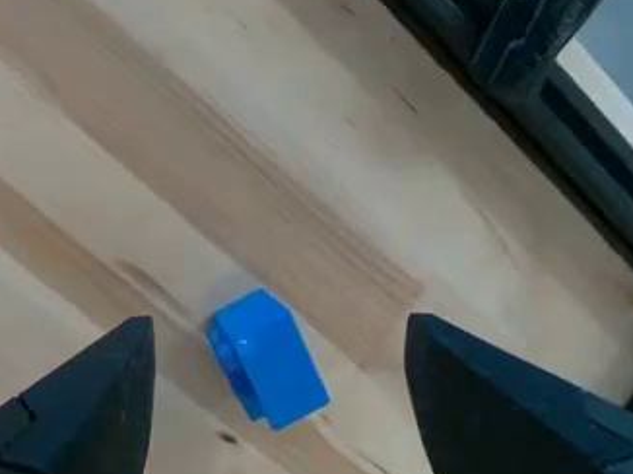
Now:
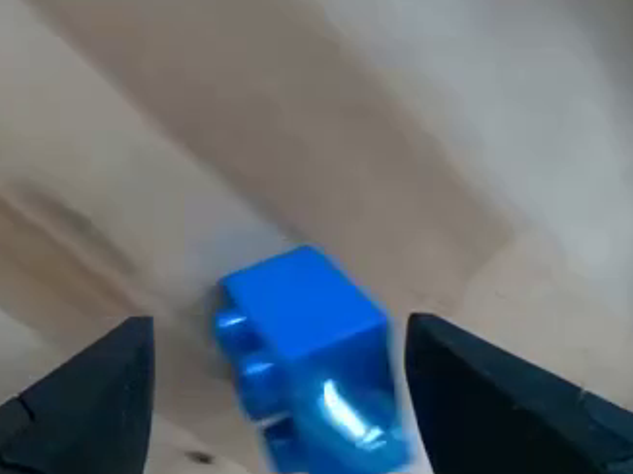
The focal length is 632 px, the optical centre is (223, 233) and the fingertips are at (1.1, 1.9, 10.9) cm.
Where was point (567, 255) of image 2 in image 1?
[467, 304]
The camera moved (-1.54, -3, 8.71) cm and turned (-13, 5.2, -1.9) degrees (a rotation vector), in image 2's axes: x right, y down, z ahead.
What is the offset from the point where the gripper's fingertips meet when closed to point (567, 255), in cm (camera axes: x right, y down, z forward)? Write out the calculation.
Same point in image 1: (467, 304)
Lens distortion: small
With the camera's turn undone = (467, 304) rotated by (13, -5.2, 1.9) degrees = (403, 167)
Shift in x = 403 - 567 = -164 px
Pixels from centre = 403 - 223 = 180 px
Depth = (focal length * move right - pixels from centre * move ahead) / shift = (632 * (-1.54) - 180 * 8.71) / (-164) = (-973.28 - 1567.8) / (-164) = -2541.08 / (-164) = 15.5 cm
Right of the camera = (x - centre x) * depth / focal length = (567 - 223) * 15.5 / 632 = 8.4 cm
Down from the camera = (y - centre y) * depth / focal length = (255 - 233) * 15.5 / 632 = 0.5 cm
Offset = (right, down, depth) - fingertips = (8.4, 0.5, 15.5) - (1.1, 1.9, 10.9) = (7.3, -1.4, 4.6) cm
Would the fingertips close on that exact spot? no
